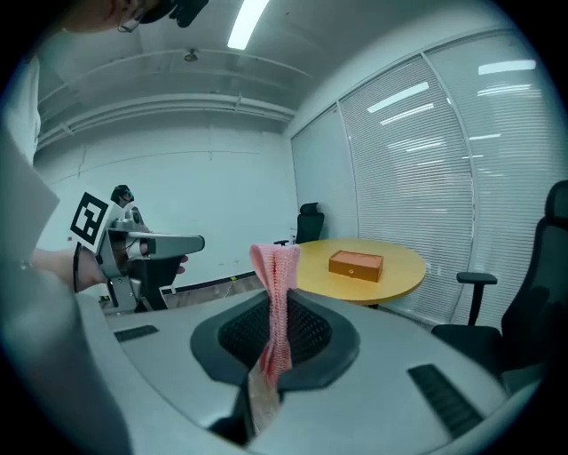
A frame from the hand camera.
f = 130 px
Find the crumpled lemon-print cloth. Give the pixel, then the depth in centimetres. This photo doesn't show any crumpled lemon-print cloth.
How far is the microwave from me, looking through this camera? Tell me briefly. I don't see any microwave in this image.
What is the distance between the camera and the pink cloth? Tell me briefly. Roughly 10 cm from the viewpoint.
